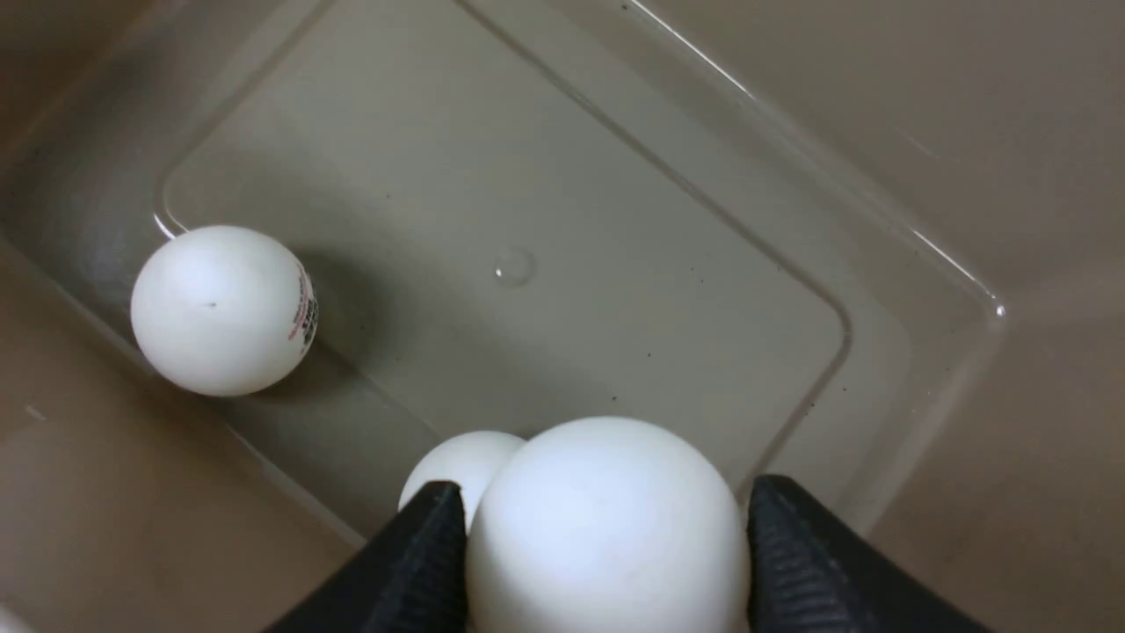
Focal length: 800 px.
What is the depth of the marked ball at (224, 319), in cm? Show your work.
Actual size ≈ 4.0 cm
Opposite edges: (224, 225), (224, 396)
Size in pixels = 396 − 225 = 171 px
Depth = focal length × actual size / size in pixels = 800 × 4.0 / 171 = 18.7 cm
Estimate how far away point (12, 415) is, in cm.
15.8
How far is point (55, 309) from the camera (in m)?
0.202
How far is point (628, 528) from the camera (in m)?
0.098
